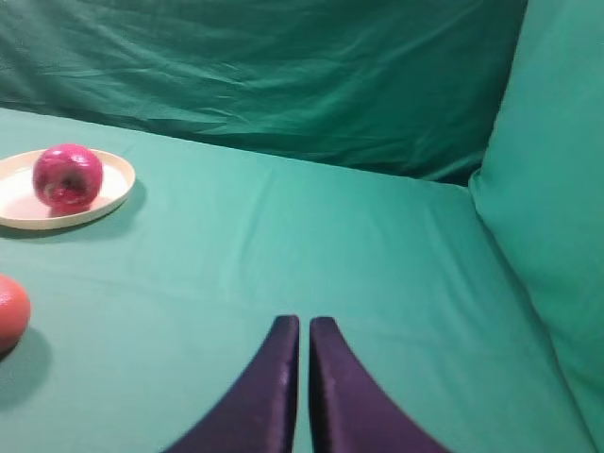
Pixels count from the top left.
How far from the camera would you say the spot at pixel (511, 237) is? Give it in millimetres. 551 mm
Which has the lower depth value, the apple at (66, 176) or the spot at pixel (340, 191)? The apple at (66, 176)
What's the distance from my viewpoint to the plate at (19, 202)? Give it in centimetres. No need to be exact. 57 cm
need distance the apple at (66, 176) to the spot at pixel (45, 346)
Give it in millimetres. 205 mm
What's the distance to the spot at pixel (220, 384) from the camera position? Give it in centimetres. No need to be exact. 38 cm
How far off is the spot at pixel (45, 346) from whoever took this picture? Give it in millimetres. 400 mm
